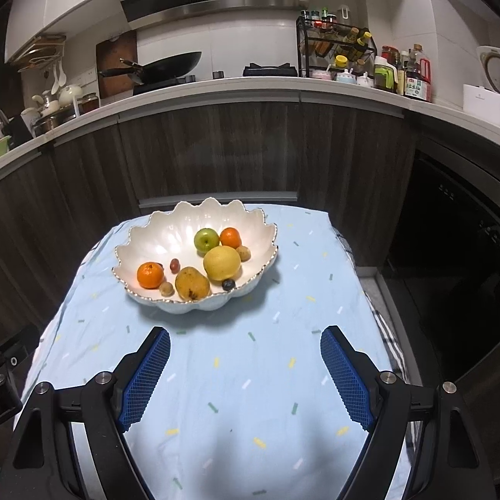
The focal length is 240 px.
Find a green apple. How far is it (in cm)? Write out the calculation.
Location: (207, 240)
Opposite edges: (196, 247), (216, 232)
Size in the image = sqrt((216 - 196)**2 + (247 - 232)**2) = 25 px
Real size ~ 4.6 cm
Distance from the camera = focal length * real size / size in the image = 240 * 4.6 / 25 = 44.2 cm
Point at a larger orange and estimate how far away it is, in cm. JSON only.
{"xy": [150, 275], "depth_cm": 36.8}
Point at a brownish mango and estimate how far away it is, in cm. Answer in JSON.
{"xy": [192, 289], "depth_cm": 33.9}
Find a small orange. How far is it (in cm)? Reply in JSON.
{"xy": [230, 237], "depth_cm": 42.7}
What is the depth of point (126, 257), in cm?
39.0
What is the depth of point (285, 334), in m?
0.316
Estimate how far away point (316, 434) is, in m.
0.205
